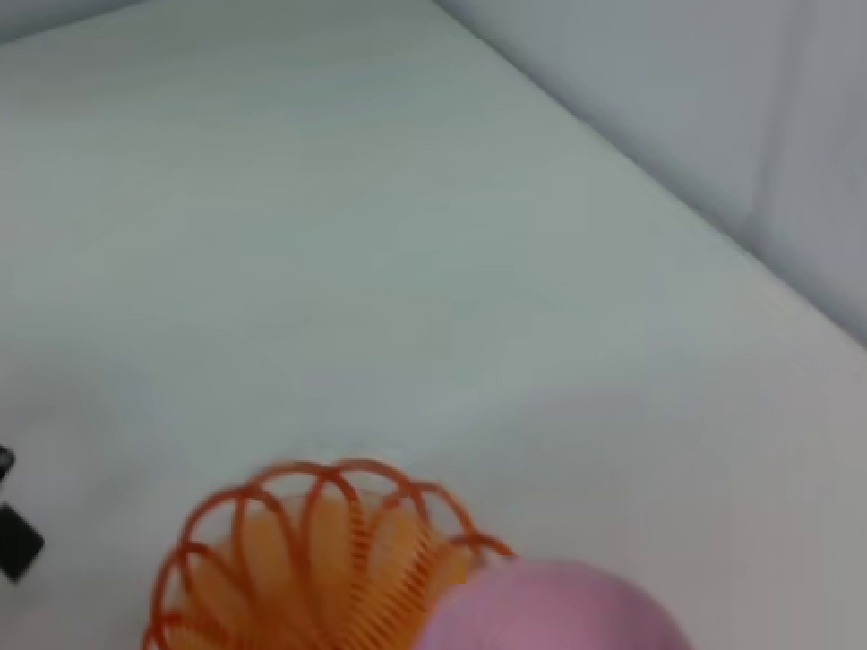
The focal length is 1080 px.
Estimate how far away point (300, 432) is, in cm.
45.2
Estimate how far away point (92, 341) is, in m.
0.51
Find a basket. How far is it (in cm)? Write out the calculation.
Pixel: (326, 563)
Edges: (163, 564), (488, 564)
Apparent size = 488 - 163 = 325 px
Real size ≈ 11.2 cm
Depth = focal length · real size / apparent size = 1080 · 11.2 / 325 = 37.2 cm
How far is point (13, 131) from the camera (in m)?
0.64
